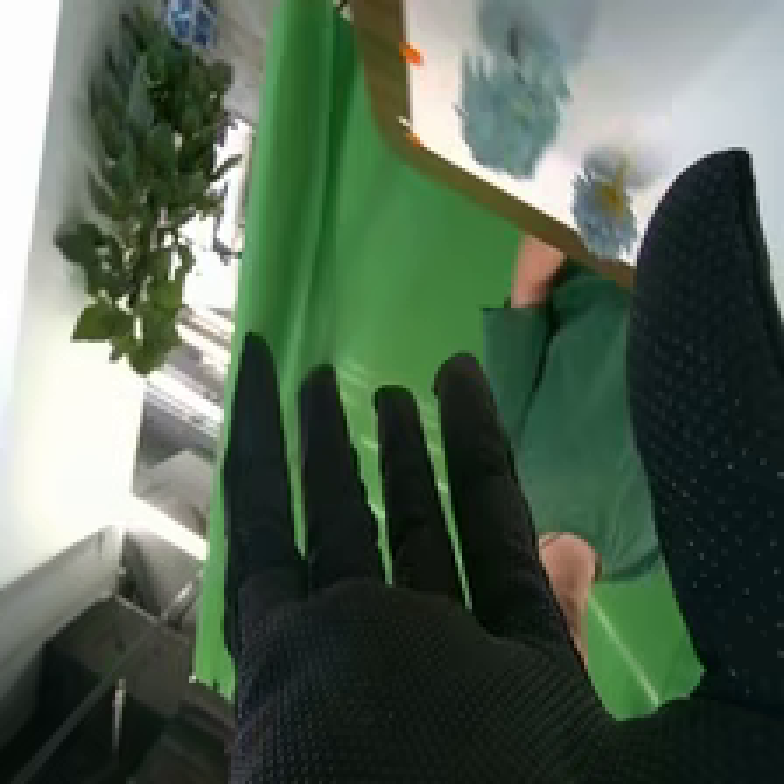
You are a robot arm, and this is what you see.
Moving a pointer leftward across the image, is the blue flower at (607, 218) reached after the leafy green plant?
no
If a cursor moved straight across the picture from left to right, would it pass the leafy green plant before the blue flower at (607, 218)?
yes
Would it be incorrect to say the blue flower at (607, 218) sits farther from the lens than the leafy green plant?
yes
